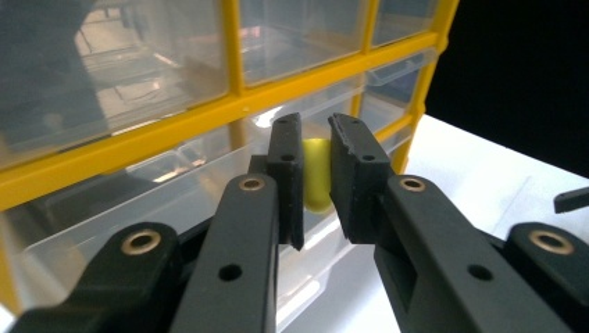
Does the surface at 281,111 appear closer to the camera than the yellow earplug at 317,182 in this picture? No.
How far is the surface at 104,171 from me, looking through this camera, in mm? Depth: 141 millimeters.
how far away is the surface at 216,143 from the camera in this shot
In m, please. 0.191 meters or so.
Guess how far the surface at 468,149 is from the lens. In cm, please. Maybe 52.4 centimeters.
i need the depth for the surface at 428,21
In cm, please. 30.3 centimeters or so.
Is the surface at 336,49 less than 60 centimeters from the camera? Yes.
